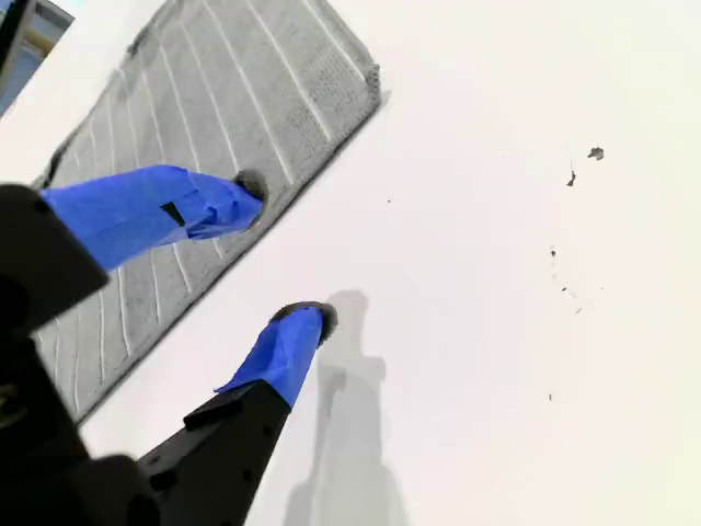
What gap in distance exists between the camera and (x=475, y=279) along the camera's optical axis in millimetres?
139

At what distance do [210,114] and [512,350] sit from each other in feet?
0.734

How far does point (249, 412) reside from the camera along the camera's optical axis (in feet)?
0.313

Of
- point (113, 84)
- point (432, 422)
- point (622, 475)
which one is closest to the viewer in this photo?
point (622, 475)

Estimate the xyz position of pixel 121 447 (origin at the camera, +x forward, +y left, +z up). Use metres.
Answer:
(0.244, 0.114, -0.091)

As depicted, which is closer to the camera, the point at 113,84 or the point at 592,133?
the point at 592,133

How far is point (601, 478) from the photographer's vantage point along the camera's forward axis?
0.344 ft

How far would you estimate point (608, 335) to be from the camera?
11.2 cm

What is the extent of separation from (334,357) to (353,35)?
13.8cm

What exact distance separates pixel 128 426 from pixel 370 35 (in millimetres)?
214

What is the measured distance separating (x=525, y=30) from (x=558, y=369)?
10.4 cm

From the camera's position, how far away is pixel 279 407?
10.3 centimetres

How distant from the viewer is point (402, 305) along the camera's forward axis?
153 millimetres

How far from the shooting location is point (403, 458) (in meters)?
0.136

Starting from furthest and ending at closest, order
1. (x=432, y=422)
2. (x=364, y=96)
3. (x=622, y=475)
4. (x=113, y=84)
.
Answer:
(x=113, y=84)
(x=364, y=96)
(x=432, y=422)
(x=622, y=475)

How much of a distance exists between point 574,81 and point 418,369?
9.1 cm

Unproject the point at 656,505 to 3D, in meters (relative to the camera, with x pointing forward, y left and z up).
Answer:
(0.097, -0.059, -0.048)

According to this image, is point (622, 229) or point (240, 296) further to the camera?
point (240, 296)

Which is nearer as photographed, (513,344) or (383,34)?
(513,344)

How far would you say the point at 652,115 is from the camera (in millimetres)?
121

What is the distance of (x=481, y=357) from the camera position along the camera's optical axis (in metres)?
0.131

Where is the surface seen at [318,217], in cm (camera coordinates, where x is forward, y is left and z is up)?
(19.3, 1.4, 1.7)

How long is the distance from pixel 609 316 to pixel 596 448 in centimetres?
2.9
